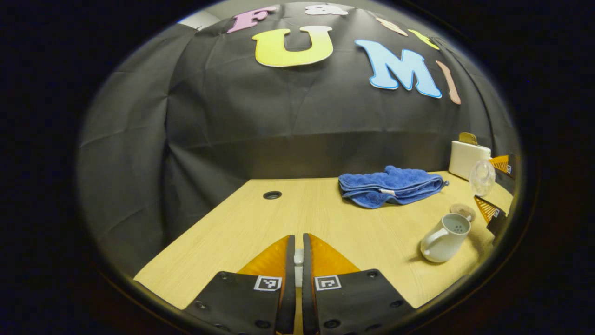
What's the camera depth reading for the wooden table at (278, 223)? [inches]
The range from the camera to the wooden table at (278, 223) is 11.8 in.
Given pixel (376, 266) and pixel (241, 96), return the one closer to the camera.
Measured from the camera, the closer of pixel (376, 266) and pixel (241, 96) is pixel (376, 266).
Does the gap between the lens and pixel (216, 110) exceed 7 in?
Yes.
